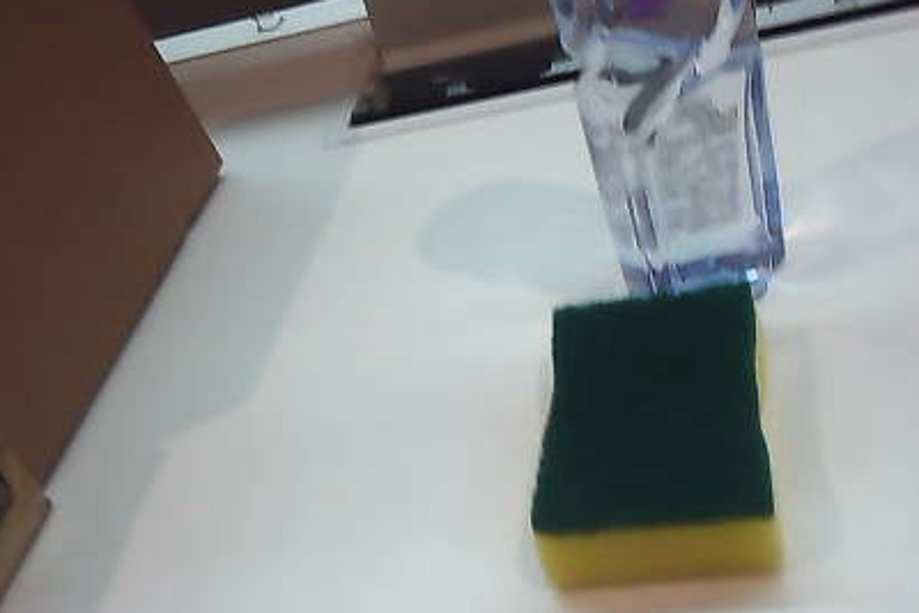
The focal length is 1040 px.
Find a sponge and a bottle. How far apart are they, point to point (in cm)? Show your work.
Sponge: pixel (658, 437), depth ≈ 31.2 cm
Bottle: pixel (665, 67), depth ≈ 32.1 cm
Offset across the image ≈ 11.3 cm
Depth offset = 32.1 − 31.2 = 0.9 cm
Distance = √(offset across the image² + depth offset²) = √(11.3² + 0.9²) = 11.3 cm
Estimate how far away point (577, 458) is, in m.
0.314
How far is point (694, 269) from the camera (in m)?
0.377
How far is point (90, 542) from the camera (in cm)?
39.6
